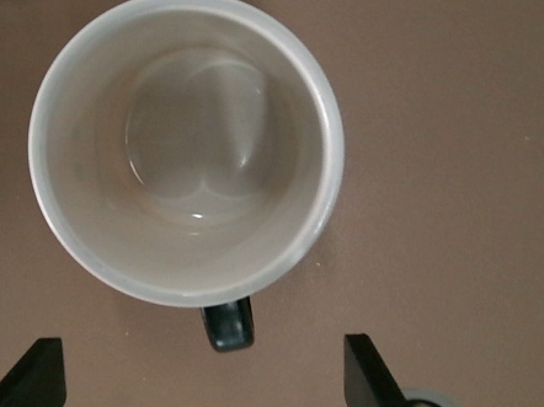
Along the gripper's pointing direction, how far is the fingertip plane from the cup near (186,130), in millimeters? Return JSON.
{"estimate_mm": 70}

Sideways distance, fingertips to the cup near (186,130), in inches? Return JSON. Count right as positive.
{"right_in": -0.5}

